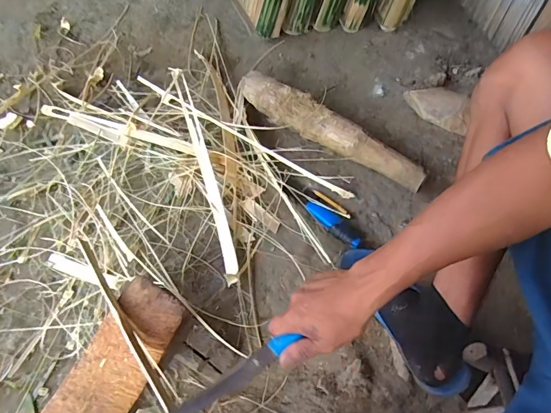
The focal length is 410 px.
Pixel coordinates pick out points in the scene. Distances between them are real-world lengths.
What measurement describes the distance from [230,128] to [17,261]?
47.9cm

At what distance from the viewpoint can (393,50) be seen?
1.113m

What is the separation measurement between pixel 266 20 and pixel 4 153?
27.87 inches

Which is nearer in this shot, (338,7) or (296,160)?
(296,160)

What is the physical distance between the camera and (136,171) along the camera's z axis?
824 mm

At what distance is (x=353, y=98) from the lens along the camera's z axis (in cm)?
100.6

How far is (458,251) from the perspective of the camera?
0.402 meters

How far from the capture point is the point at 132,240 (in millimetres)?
754

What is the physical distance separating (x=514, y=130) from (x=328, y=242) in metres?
0.368

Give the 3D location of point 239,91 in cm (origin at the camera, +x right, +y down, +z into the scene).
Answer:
(-8.4, -27.0, 95.6)

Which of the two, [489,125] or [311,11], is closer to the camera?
[489,125]

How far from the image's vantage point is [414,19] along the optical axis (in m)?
1.182

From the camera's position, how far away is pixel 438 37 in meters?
1.148

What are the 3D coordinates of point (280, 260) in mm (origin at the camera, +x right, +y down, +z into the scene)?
(10, 97, 733)

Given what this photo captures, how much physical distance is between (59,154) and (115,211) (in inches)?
9.25

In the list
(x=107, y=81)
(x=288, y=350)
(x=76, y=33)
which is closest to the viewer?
(x=288, y=350)

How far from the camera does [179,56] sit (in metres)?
1.129

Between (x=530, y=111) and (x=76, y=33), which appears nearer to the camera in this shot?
(x=530, y=111)

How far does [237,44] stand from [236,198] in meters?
0.561

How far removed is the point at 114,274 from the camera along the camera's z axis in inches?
27.61

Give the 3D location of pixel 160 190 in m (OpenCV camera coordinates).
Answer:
(-0.224, -0.031, 0.792)

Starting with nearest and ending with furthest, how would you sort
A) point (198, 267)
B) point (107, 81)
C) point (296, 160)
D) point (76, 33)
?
point (198, 267), point (296, 160), point (107, 81), point (76, 33)

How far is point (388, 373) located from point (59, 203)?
0.677m
